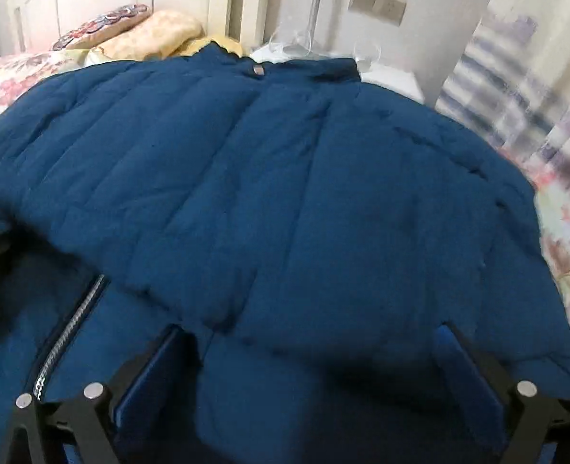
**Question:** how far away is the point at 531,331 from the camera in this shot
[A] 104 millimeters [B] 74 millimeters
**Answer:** A

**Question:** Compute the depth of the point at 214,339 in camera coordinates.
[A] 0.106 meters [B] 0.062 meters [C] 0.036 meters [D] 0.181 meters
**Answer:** A

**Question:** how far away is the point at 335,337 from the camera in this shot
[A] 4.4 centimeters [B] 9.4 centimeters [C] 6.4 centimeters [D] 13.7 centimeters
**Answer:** B

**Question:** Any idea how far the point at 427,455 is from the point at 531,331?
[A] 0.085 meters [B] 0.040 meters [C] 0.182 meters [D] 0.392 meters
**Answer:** A

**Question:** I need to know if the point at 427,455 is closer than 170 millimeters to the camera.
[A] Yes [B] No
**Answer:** A

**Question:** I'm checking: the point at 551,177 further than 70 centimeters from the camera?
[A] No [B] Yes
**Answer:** A

